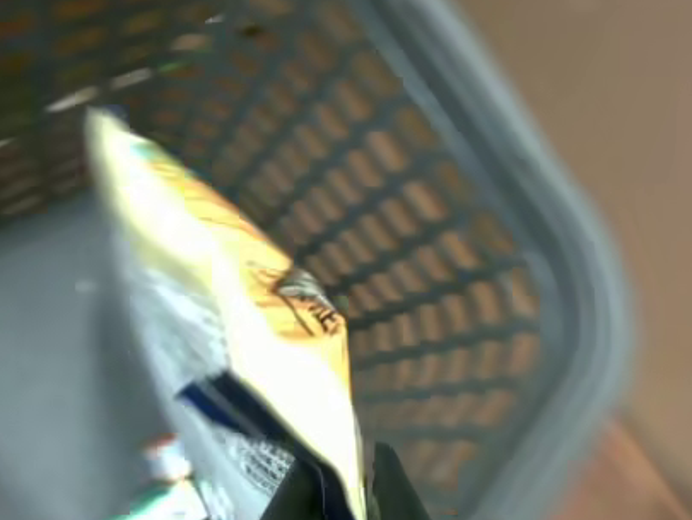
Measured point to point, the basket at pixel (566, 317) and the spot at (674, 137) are 28.5 centimetres apart.
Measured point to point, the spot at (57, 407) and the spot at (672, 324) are 55.6 centimetres apart.
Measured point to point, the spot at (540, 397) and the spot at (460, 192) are 11.2 centimetres apart.
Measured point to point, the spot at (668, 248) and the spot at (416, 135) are 35.0 centimetres apart.
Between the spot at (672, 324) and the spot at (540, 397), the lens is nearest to the spot at (540, 397).
